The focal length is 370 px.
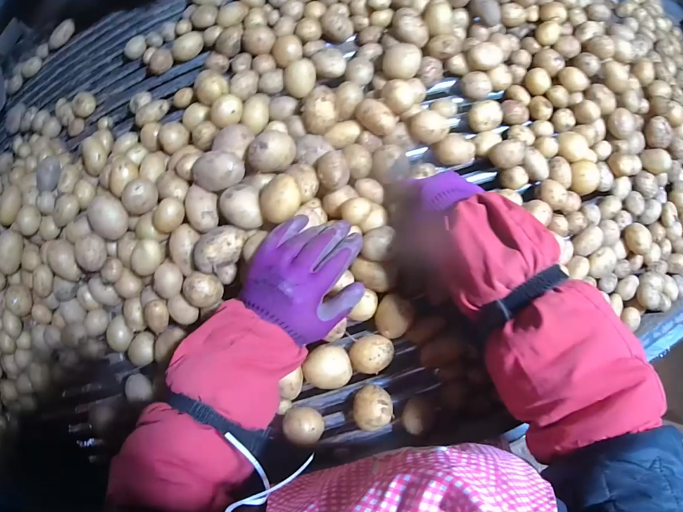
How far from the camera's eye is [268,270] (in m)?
0.357

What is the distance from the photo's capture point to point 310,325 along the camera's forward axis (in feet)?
1.203

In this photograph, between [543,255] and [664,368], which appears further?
[664,368]

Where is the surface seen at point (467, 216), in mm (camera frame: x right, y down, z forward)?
(110, -35, 306)

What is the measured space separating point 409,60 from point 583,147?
0.925ft

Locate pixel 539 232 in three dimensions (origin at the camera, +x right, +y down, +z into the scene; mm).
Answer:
(167, -20, 277)

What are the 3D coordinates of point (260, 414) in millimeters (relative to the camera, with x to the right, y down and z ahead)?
(-84, 156, 334)

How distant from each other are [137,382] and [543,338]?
0.495 metres

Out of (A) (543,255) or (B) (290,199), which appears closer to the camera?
(A) (543,255)

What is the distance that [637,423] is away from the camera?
18.0cm

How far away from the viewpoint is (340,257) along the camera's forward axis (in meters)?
0.363

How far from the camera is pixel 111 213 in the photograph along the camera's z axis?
0.381 m

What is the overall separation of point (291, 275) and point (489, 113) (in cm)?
34.5

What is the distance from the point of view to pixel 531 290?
0.272 meters

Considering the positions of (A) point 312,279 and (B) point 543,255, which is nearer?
(B) point 543,255

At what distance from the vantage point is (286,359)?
361 mm

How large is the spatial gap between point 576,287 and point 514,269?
0.057 m

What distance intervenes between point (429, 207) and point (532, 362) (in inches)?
7.33

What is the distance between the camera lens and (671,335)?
1.289 feet

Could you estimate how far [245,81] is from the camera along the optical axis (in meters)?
0.467

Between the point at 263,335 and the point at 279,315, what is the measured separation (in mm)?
28
